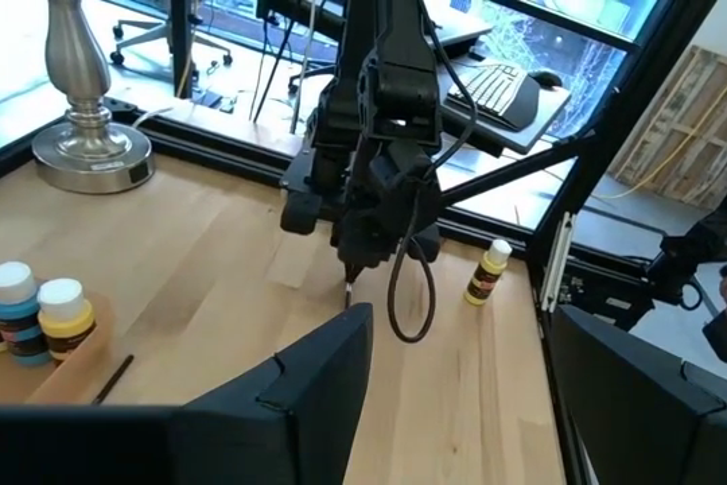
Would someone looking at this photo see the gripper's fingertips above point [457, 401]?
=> Yes
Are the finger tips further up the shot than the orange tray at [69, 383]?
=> Yes
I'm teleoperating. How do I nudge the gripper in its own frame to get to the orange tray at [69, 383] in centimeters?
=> Left by 29.6 centimeters / down by 16.7 centimeters / forward by 19.3 centimeters
